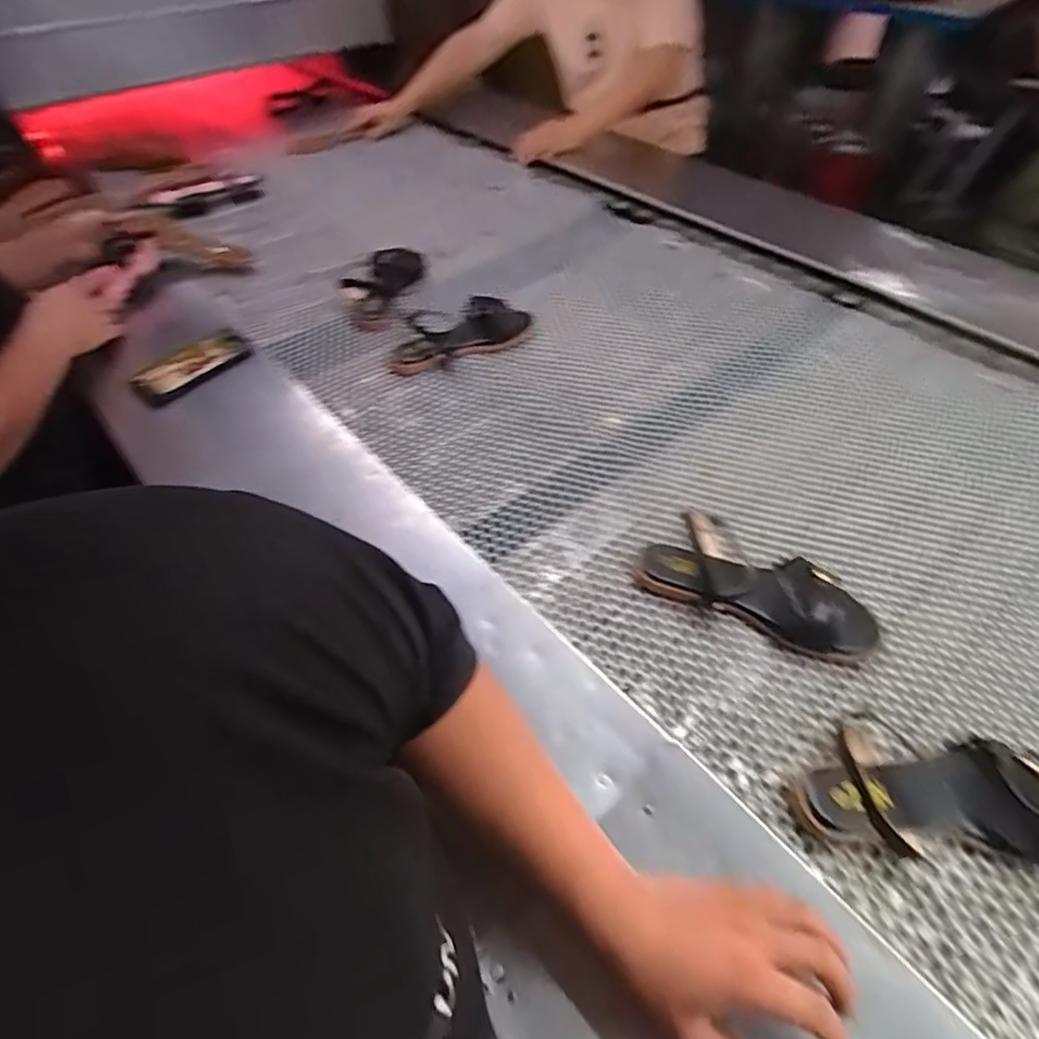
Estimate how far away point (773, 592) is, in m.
0.59
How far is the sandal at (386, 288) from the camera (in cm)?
104.8
